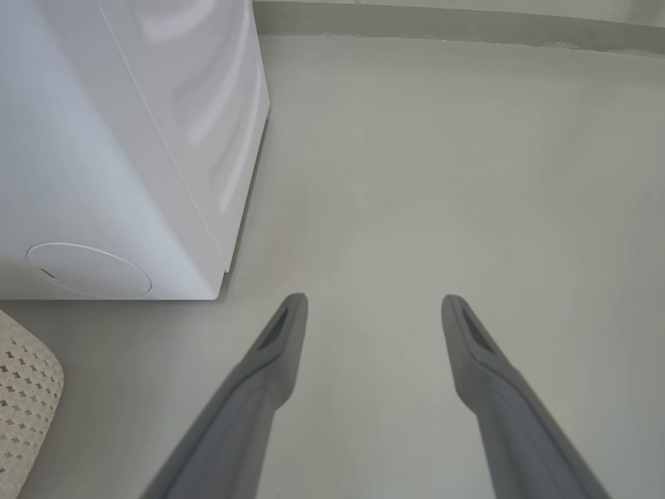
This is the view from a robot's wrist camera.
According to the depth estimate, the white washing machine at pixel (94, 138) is 233 millimeters from the camera.
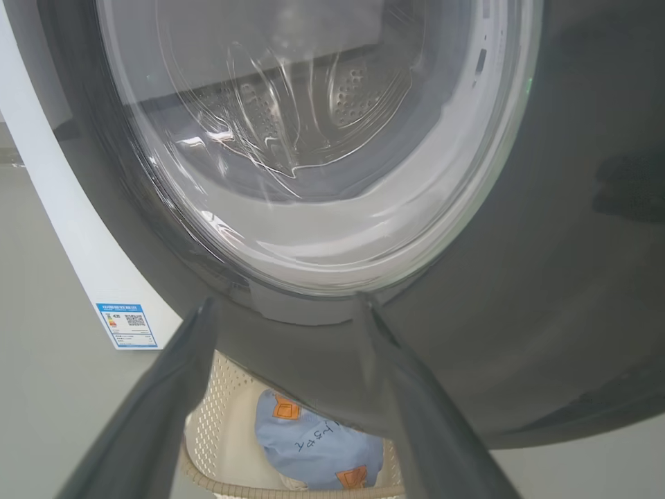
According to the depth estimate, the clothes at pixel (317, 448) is 379 millimeters from the camera.
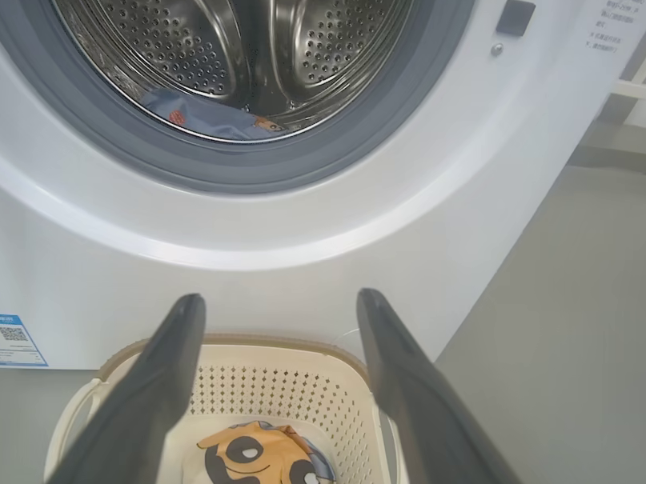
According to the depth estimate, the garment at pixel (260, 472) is 394 millimeters from the camera.
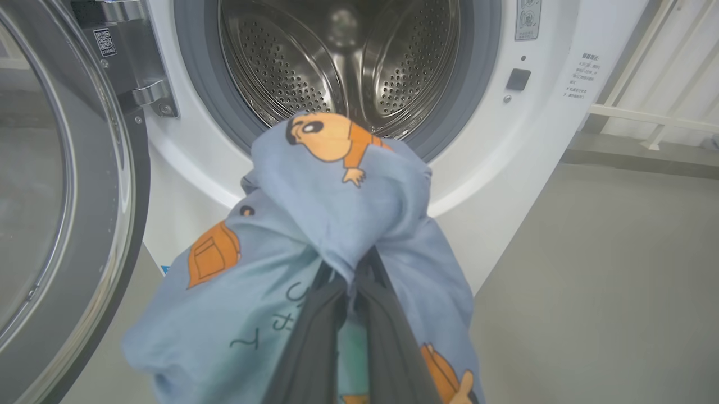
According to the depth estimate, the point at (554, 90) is 301 millimeters from the camera.
